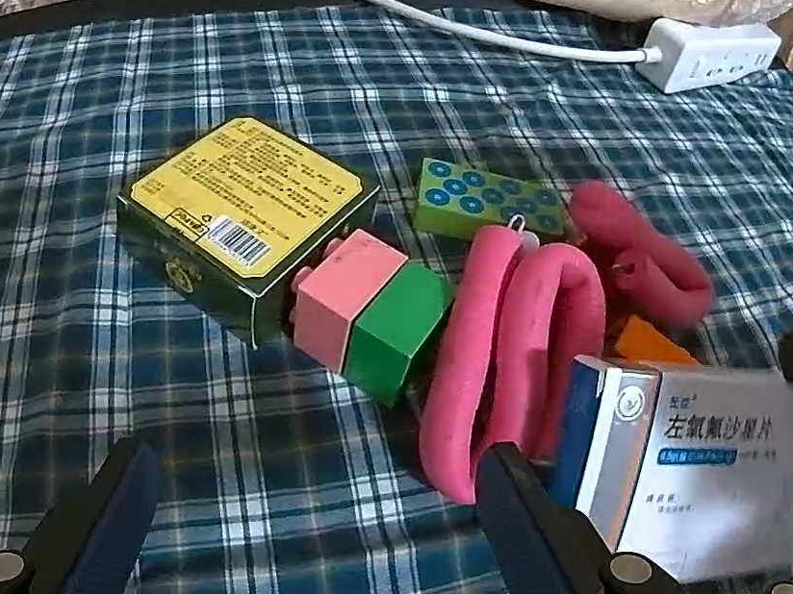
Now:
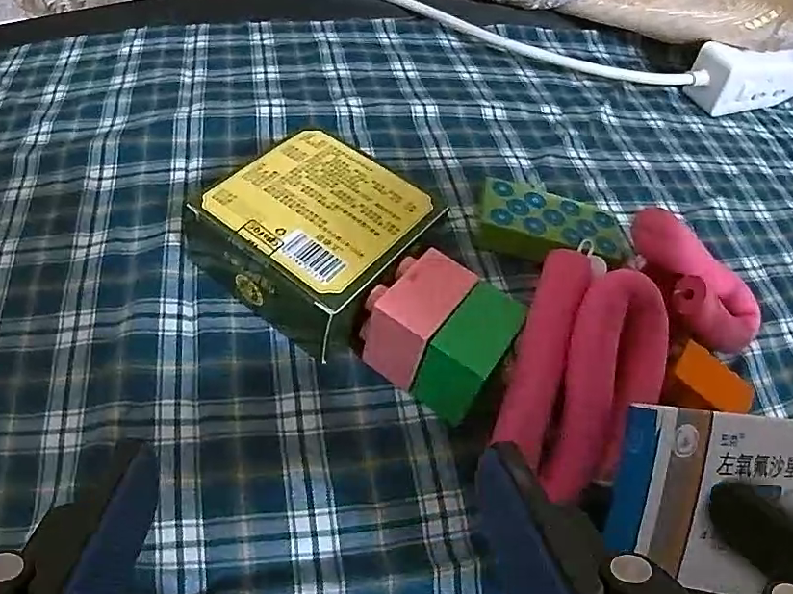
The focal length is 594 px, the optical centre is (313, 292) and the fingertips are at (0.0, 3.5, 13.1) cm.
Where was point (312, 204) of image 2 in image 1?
[239, 189]
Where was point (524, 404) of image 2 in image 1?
[454, 382]
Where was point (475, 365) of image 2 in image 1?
[401, 345]
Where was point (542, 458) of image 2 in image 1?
[475, 437]
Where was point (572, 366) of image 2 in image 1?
[502, 343]
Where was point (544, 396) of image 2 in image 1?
[475, 374]
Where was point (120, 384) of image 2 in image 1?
[57, 375]
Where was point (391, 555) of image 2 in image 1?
[323, 538]
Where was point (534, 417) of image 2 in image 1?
[466, 396]
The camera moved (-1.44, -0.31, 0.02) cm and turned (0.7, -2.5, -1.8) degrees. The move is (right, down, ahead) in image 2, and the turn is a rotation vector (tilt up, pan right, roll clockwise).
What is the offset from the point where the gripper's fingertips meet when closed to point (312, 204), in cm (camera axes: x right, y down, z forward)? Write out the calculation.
Match in image 1: (239, 189)
Lens distortion: small
Without the rotation = (239, 189) rotated by (-0.7, 2.5, 1.8) degrees = (268, 195)
Parallax in x = 268 - 312 = -44 px
Pixels from centre = 268 - 313 = -45 px
Depth = (focal length * move right - pixels from centre * move ahead) / parallax = (594 * (-1.44) - (-45) * 0.02) / (-44) = (-855.36 - (-0.9)) / (-44) = -854.46 / (-44) = 19.4 cm
Right of the camera = (x - centre x) * depth / focal length = (312 - 313) * 19.4 / 594 = 0.0 cm
Down from the camera = (y - centre y) * depth / focal length = (204 - 292) * 19.4 / 594 = -2.9 cm
Offset = (right, down, depth) - fingertips = (0.0, -2.9, 19.4) - (0.0, 3.5, 13.1) = (0.0, -6.4, 6.3) cm
If I closed now, would that point be between the fingertips? no
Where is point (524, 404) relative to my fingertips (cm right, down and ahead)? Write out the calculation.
Match in image 1: (454, 382)
Lens distortion: too large to triangulate
Depth by eye ≈ 15.3 cm
Right of the camera ≈ 5.8 cm
Down from the camera ≈ 3.1 cm
Offset = (right, down, depth) - fingertips = (5.8, 3.1, 15.3) - (0.0, 3.5, 13.1) = (5.8, -0.4, 2.2) cm
If I closed now, would that point be between the fingertips? no
